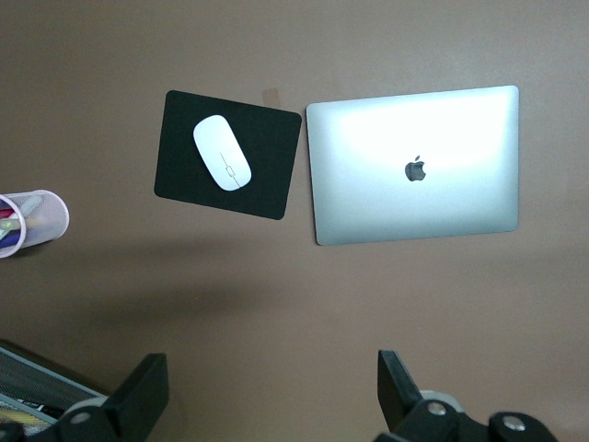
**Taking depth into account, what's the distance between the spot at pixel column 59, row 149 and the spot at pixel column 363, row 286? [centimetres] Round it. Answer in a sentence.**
The distance separating the spot at pixel column 59, row 149 and the spot at pixel column 363, row 286 is roughly 52 cm.

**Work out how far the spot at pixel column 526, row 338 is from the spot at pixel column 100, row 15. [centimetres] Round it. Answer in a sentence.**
The actual distance between the spot at pixel column 526, row 338 and the spot at pixel column 100, row 15 is close to 81 cm.

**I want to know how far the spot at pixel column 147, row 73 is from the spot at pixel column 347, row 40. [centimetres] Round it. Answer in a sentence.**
The spot at pixel column 347, row 40 lies at a distance from the spot at pixel column 147, row 73 of about 30 cm.

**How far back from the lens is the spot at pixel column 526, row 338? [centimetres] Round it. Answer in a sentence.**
Judging by eye, the spot at pixel column 526, row 338 is 56 cm from the camera.

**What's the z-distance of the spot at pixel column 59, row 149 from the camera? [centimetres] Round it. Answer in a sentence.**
The spot at pixel column 59, row 149 is at a depth of 55 cm.

